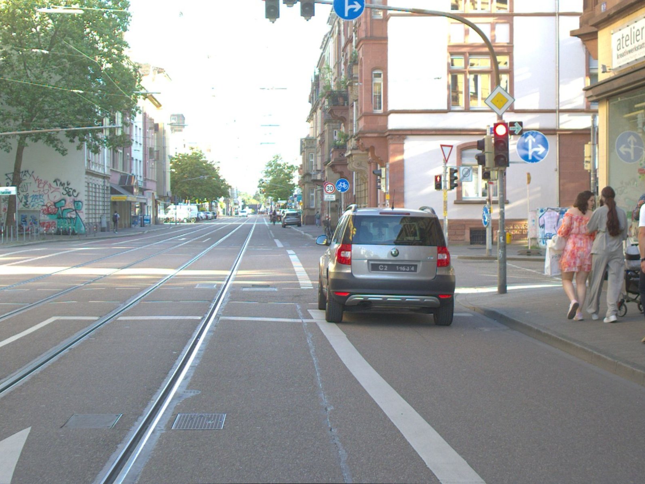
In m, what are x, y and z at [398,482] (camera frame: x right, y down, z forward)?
(0.42, 1.32, 7.67)

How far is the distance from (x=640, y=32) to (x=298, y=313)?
6.90 metres

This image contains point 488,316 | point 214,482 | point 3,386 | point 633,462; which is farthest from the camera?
point 488,316

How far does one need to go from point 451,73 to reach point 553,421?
48.7 m

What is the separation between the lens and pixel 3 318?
19.0 metres

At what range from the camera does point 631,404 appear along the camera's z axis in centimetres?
1178

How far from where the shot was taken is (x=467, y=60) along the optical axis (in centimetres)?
5824

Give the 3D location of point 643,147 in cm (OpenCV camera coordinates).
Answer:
(583, -171, 2518)

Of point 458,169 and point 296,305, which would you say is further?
point 458,169

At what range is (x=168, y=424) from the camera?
9.51 m

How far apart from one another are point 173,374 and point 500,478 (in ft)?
17.3

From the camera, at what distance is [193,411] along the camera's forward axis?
10318 mm

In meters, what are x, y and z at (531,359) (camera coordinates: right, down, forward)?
(2.32, 1.30, 15.44)

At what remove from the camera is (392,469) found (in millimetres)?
8145

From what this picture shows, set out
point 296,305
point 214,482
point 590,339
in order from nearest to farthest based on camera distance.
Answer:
point 214,482, point 590,339, point 296,305

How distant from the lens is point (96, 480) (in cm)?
754

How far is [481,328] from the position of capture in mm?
20015

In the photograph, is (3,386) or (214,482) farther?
(3,386)

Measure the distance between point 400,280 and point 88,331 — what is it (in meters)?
4.34

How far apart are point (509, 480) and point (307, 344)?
28.1 ft

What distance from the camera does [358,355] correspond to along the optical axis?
15.0 meters

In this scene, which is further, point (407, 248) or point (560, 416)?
point (407, 248)

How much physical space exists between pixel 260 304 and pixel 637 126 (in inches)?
275
